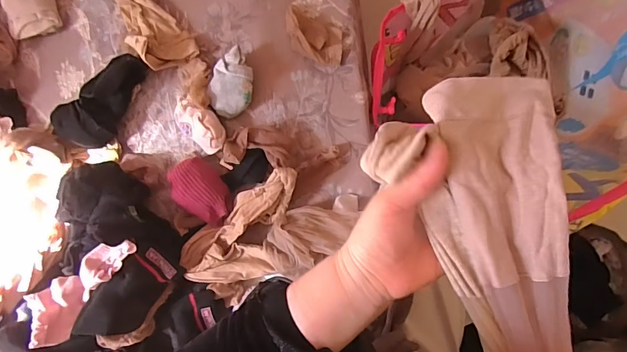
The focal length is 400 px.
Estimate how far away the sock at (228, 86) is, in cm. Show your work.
Edges: (232, 46), (232, 118)
Actual size ≈ 9.5 cm
Apparent size = 118 − 46 = 72 px
Depth = focal length × actual size ÷ apparent size = 400 × 9.5 ÷ 72 = 52.8 cm
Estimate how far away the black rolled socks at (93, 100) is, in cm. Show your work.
Edges: (62, 141), (148, 68)
Actual size ≈ 15.0 cm
Apparent size = √((148 − 62)² + (141 − 68)²) = 113 px
Depth = focal length × actual size ÷ apparent size = 400 × 15.0 ÷ 113 = 53.1 cm
